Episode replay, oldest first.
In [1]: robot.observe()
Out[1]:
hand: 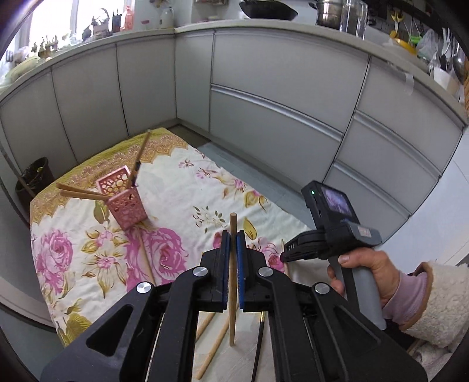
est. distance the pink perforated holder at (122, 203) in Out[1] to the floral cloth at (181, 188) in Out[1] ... 6.6 inches
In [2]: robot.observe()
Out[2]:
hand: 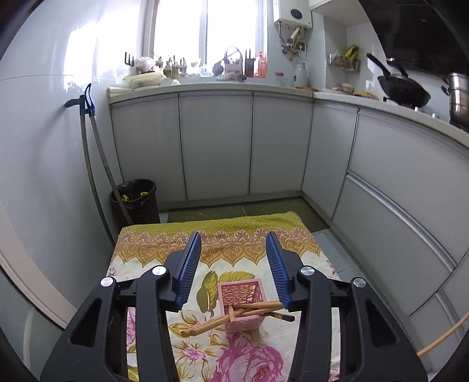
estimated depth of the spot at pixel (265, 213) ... 45.7 inches
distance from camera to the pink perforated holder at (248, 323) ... 9.8 inches
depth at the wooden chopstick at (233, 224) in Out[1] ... 5.2 inches
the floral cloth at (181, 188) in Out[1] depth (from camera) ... 17.1 inches
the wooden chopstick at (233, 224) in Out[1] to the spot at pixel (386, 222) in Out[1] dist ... 31.1 inches
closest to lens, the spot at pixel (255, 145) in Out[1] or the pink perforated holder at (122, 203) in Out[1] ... the pink perforated holder at (122, 203) in Out[1]
